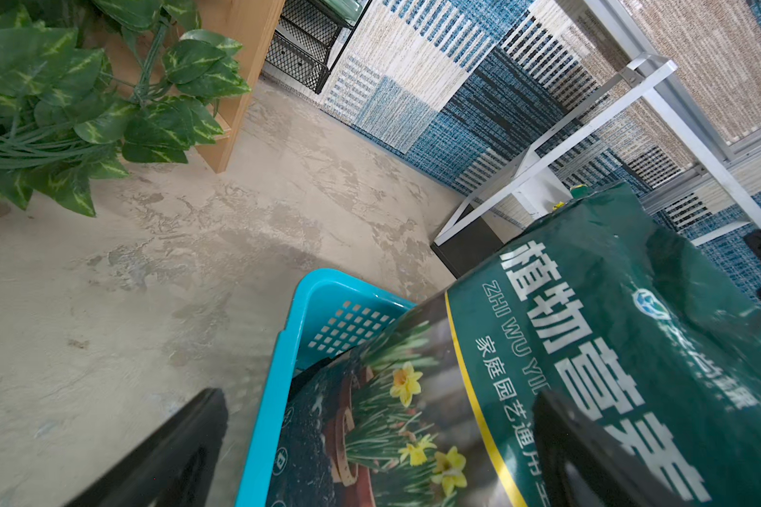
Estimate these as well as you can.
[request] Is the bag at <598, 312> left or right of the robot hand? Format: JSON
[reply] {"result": "right"}
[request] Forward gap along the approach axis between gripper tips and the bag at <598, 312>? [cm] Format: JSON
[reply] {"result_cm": 8.1}
